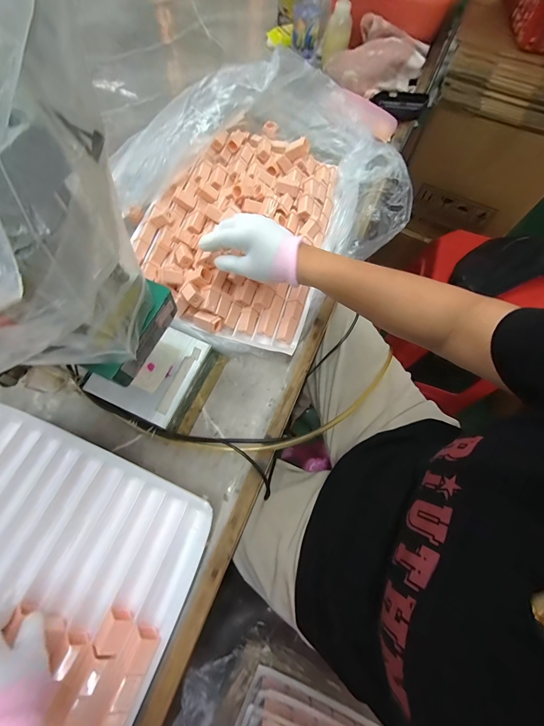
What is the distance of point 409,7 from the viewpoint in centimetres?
57.0

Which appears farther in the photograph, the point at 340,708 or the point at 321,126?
the point at 321,126

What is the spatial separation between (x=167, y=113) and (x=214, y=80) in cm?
9.3

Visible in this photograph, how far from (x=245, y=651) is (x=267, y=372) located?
0.453 meters

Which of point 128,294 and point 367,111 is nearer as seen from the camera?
point 128,294

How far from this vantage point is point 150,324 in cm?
26.9

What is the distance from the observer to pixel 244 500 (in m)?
0.376

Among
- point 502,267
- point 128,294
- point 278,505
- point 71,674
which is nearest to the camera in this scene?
point 128,294

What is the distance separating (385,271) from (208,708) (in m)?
0.681

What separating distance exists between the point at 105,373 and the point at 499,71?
849mm

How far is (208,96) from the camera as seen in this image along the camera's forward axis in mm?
500

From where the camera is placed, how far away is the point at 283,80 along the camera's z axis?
0.552 meters

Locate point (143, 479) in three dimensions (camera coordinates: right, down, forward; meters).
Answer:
(-0.154, 0.139, 0.369)

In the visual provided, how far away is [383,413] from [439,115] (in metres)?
0.658

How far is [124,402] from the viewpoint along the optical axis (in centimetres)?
38.3

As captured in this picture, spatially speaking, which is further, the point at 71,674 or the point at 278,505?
the point at 278,505

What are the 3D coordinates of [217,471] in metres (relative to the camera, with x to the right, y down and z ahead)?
(-0.072, 0.143, 0.406)

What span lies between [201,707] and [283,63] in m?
1.039

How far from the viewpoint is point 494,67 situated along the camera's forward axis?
57.6cm

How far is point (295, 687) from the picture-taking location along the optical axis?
1.577 ft

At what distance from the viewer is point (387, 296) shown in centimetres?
36.8

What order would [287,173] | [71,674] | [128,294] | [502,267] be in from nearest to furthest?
[128,294]
[71,674]
[287,173]
[502,267]

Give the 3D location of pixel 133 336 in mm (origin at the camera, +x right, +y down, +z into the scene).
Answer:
(-111, -21, 246)
